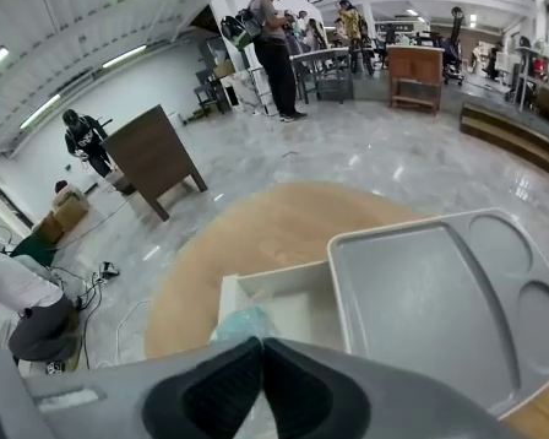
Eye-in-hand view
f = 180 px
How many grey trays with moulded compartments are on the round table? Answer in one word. One
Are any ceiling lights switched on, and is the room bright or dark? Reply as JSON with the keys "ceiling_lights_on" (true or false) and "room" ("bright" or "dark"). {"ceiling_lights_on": true, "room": "bright"}
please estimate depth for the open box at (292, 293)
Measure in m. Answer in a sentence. Measured from the camera, the open box at (292, 293) is 0.22m away.
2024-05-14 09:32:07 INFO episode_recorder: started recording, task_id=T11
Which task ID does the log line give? The log line gives the task ID as T11.
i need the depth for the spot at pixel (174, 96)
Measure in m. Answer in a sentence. The spot at pixel (174, 96) is at a depth of 4.41m.
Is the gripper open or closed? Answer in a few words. Closed, with its fingertips together.
